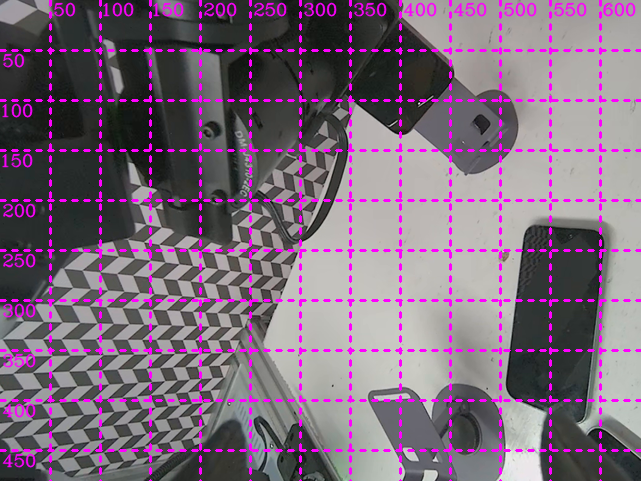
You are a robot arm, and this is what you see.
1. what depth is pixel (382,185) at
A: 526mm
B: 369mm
A
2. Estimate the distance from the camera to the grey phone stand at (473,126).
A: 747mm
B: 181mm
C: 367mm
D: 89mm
C
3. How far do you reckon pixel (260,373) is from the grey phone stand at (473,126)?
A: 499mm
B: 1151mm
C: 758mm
A
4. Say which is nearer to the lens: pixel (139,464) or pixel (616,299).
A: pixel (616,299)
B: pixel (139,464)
A
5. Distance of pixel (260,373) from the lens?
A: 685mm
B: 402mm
A
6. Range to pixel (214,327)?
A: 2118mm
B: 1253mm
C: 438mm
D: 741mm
D
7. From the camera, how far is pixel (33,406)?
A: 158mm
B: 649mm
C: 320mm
B
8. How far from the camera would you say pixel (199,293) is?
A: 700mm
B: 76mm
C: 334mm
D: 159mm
A
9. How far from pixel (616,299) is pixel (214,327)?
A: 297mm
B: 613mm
B
